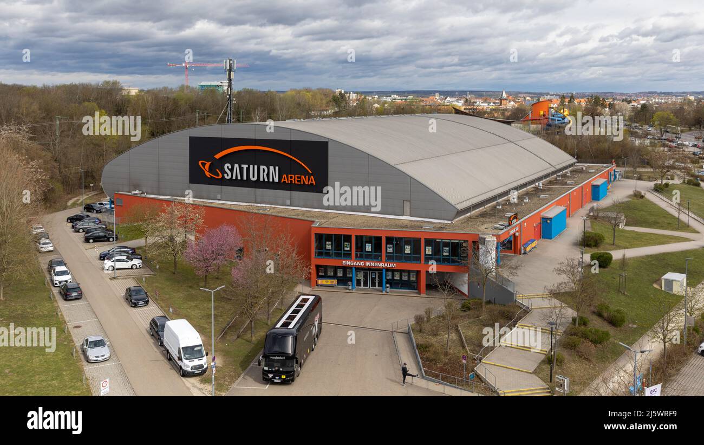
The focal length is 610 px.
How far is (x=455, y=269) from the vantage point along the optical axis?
45.1 metres

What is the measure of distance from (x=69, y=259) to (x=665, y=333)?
45551 mm

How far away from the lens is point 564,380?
28.7 metres

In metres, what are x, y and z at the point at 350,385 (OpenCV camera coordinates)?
(-0.09, 8.14, 30.36)

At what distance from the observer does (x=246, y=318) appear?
39.8m

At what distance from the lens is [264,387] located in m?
30.1

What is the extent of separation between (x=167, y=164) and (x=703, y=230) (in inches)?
2254

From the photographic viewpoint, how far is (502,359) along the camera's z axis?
1312 inches

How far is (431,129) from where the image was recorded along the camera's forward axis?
71.4 meters

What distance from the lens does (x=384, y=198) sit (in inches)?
2032

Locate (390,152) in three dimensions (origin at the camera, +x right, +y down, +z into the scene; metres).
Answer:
(3.44, -6.34, 54.56)

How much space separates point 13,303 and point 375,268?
25296 millimetres

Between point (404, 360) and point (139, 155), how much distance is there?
1630 inches

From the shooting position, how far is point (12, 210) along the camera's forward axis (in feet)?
138

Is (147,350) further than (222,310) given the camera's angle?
No

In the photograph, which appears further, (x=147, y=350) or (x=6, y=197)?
(x=6, y=197)

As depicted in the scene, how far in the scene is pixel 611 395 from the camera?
88.7 ft

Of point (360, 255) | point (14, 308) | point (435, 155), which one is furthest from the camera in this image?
point (435, 155)

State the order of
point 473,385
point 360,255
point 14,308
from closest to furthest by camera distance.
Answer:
point 473,385, point 14,308, point 360,255

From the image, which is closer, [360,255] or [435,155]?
[360,255]

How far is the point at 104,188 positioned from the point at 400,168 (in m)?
35.4

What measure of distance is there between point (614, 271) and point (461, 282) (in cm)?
1316
